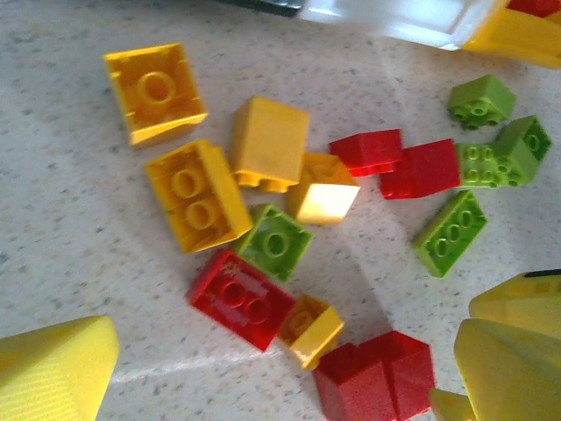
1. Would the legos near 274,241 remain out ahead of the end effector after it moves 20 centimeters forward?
no
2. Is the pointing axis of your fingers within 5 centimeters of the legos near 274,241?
yes
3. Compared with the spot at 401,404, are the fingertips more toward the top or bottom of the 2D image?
top
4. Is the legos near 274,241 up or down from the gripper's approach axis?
down
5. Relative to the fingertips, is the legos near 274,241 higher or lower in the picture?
higher
